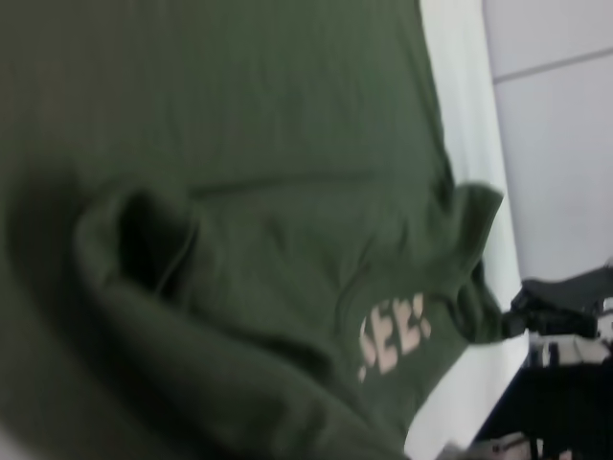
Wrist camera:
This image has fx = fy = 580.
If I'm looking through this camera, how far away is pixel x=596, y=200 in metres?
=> 0.839
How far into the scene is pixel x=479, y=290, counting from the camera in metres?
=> 0.650
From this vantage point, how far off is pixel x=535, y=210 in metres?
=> 0.880
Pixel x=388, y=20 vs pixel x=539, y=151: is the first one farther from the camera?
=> no
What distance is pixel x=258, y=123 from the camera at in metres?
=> 0.311
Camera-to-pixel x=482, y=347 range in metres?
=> 0.640
